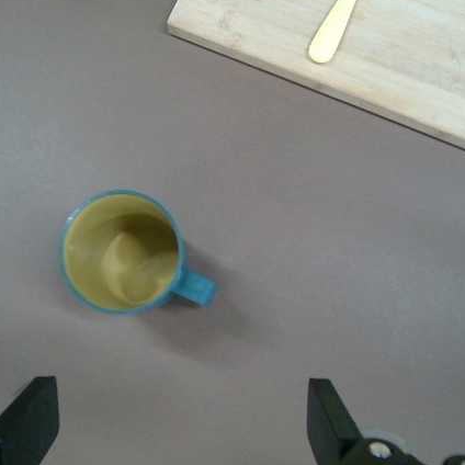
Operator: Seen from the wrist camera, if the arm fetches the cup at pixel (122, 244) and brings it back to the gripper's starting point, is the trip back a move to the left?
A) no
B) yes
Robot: A
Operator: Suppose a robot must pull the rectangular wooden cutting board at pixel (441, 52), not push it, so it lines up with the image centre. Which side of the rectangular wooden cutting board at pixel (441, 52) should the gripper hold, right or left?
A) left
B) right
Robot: A
